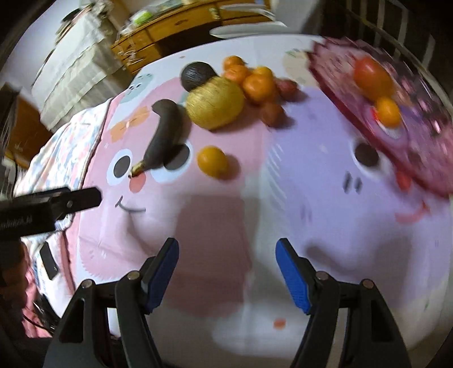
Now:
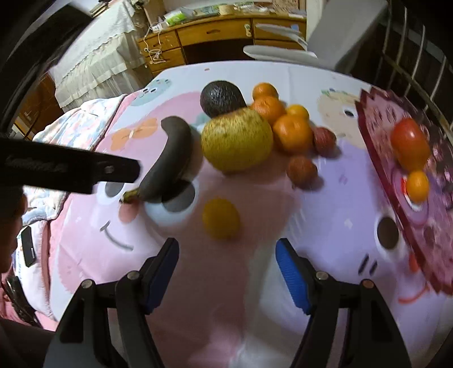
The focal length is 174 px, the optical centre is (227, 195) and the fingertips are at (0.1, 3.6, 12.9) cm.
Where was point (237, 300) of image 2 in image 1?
[238, 228]
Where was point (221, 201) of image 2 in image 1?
[211, 149]
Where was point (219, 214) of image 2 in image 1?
[210, 158]
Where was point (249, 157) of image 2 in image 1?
[226, 112]
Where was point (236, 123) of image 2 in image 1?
[210, 88]
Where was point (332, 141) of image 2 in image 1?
[295, 88]
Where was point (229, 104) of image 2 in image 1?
[204, 78]
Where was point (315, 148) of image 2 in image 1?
[281, 96]
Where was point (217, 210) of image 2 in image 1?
[208, 156]
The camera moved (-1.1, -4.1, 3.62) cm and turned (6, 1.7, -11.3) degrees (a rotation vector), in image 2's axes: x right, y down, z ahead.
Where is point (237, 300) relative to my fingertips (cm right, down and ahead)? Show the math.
Match in image 1: (238, 228)
Lens distortion: too large to triangulate
Depth ≈ 13.2 cm
Right of the camera ≈ 0.9 cm
Down from the camera ≈ 9.2 cm
From the fingertips = (right, down, depth) - fingertips = (0.9, 9.2, 13.2) - (0.1, 3.6, 12.9) = (0.8, 5.6, 0.3) cm
Between the fingers? no
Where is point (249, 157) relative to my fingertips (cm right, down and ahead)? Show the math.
Match in image 1: (226, 112)
Lens distortion: too large to triangulate
Depth ≈ 15.3 cm
Right of the camera = (x - centre x) * depth / focal length = (249 - 227) * 15.3 / 174 = 1.9 cm
Down from the camera = (y - centre y) * depth / focal length = (157 - 195) * 15.3 / 174 = -3.3 cm
From the fingertips = (right, down, depth) - fingertips = (1.9, -3.3, 15.3) - (0.1, 3.6, 12.9) = (1.8, -6.9, 2.4) cm
Between the fingers? no
